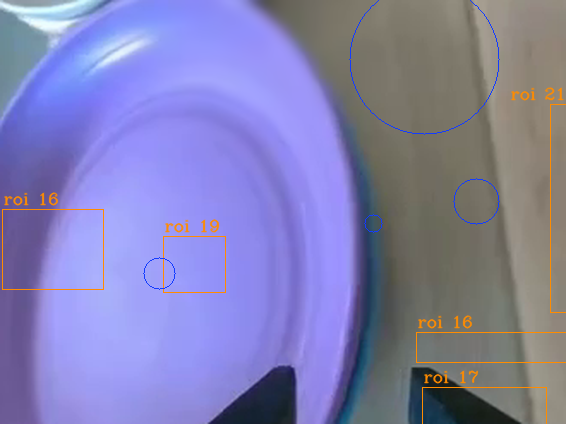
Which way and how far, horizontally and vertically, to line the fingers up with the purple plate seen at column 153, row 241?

Approximately 6.2 cm left and 1.0 cm up.

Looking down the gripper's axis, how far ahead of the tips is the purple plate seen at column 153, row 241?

8.2 cm ahead.

